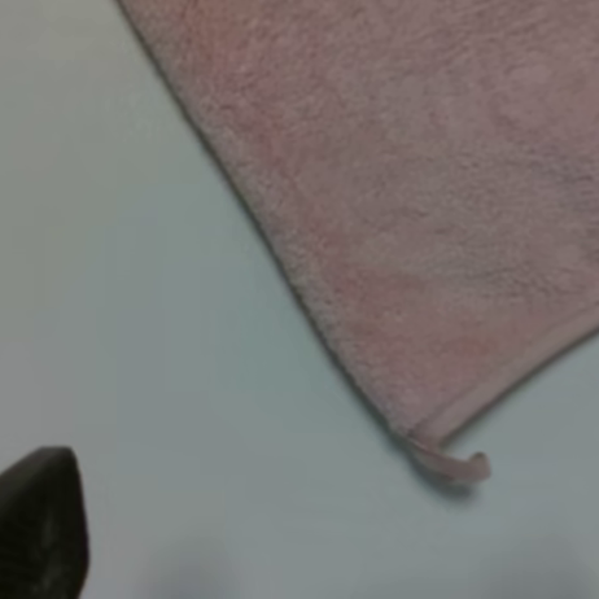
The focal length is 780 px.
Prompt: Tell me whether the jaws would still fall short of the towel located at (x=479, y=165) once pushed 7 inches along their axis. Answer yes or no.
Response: No.

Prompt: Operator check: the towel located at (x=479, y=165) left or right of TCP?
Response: Confirmed: right.

